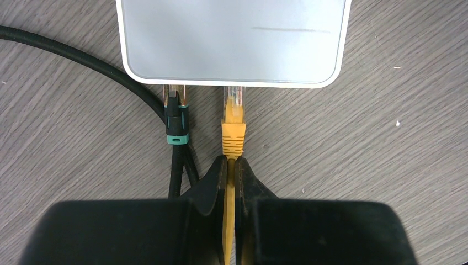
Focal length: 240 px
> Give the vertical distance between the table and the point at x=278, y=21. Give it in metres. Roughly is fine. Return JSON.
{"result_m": 0.02}
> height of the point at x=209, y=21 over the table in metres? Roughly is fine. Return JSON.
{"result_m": 0.02}
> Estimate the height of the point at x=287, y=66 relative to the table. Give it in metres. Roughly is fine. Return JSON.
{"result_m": 0.02}
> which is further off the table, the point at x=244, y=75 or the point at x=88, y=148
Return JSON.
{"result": "point at x=244, y=75"}
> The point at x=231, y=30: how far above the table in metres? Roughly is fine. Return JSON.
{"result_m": 0.02}
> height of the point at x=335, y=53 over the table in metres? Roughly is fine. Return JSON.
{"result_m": 0.02}
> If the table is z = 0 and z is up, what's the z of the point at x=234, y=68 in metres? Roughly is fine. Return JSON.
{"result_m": 0.02}
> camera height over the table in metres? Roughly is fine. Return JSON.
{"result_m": 0.14}
